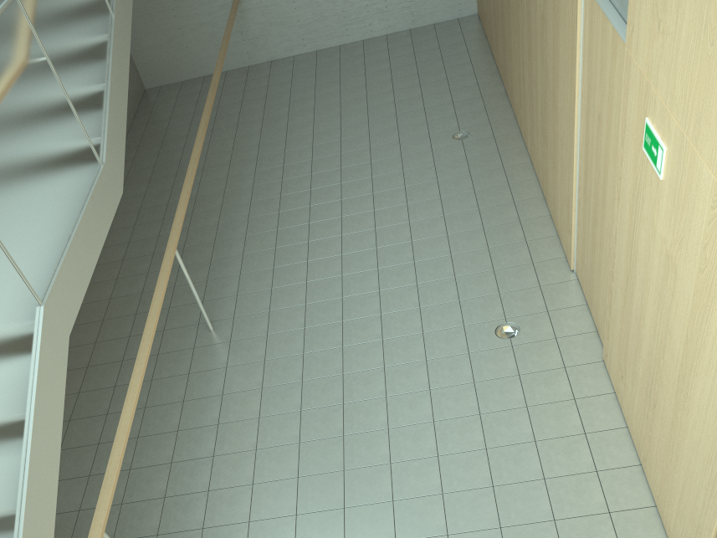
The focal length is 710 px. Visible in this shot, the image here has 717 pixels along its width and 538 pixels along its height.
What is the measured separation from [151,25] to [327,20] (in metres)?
2.33

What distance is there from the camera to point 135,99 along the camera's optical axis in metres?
10.7

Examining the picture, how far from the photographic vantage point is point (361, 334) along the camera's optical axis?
5813 millimetres

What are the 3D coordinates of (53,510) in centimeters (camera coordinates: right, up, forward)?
(-154, -118, 342)

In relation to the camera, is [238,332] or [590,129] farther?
[238,332]

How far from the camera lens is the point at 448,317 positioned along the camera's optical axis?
18.9 feet

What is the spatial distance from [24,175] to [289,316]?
254 centimetres

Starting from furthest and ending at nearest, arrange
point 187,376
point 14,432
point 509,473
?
1. point 187,376
2. point 509,473
3. point 14,432

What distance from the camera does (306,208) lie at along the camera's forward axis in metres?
7.62

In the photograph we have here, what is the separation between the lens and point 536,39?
21.1ft

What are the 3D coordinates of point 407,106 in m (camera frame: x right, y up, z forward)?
(0.57, 1.76, 9.00)

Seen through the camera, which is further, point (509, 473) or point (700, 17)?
point (509, 473)

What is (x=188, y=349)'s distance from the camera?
20.1 feet

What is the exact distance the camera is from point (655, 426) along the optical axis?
3.84 metres

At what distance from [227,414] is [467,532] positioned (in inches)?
85.4

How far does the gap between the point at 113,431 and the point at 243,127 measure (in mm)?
4968

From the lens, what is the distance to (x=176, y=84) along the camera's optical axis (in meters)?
11.2

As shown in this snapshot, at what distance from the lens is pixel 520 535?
3958 millimetres

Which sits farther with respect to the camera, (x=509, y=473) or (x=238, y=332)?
(x=238, y=332)

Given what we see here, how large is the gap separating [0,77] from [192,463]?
254cm

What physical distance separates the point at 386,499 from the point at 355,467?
0.38 m

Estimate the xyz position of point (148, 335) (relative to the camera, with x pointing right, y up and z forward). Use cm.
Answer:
(-141, -45, 489)

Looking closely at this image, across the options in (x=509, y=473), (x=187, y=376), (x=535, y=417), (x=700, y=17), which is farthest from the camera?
(x=187, y=376)
